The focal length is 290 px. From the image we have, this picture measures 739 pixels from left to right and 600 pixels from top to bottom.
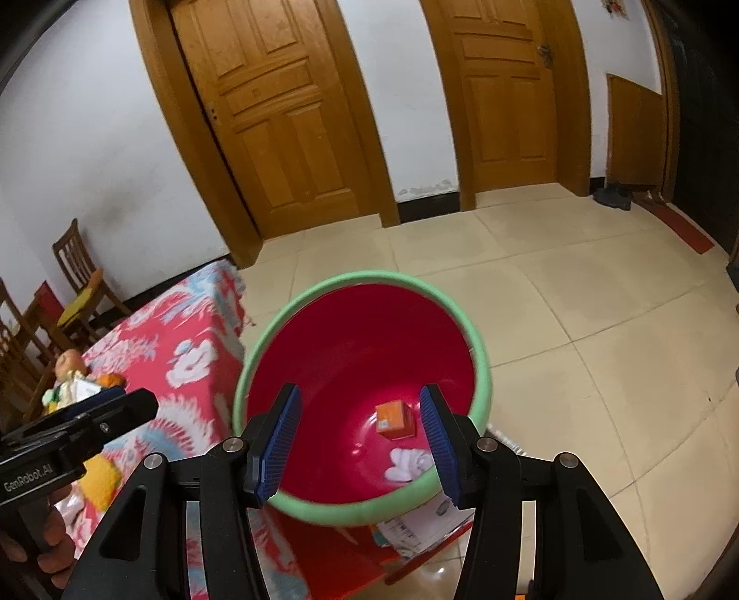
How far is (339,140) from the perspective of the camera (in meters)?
1.337

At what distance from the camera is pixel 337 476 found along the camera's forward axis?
362 mm

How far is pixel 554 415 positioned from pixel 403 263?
0.862 m

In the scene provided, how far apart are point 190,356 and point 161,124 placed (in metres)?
1.477

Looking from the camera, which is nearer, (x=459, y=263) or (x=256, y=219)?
(x=459, y=263)

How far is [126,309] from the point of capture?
60.17 inches

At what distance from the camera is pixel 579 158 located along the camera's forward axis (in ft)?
3.861

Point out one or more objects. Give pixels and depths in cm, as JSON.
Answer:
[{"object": "orange box", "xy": [393, 418], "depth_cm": 40.2}, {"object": "white crumpled cloth", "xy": [408, 464], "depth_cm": 36.7}, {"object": "red floral cloth", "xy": [184, 342], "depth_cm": 29.5}]

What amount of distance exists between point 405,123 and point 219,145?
1.069 metres

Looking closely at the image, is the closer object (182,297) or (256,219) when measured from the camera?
(182,297)

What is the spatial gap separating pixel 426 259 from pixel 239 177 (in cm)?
121.1

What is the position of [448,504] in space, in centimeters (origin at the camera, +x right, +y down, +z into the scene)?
(12.2, 26.7, 32.9)

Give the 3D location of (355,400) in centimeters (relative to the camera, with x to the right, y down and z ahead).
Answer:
(-1.1, 13.3, 43.7)

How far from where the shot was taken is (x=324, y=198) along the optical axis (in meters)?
1.587

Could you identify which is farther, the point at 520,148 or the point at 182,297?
the point at 520,148

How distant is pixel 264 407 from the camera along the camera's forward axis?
291mm

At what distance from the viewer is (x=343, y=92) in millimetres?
1137

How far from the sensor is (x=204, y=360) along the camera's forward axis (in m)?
0.259
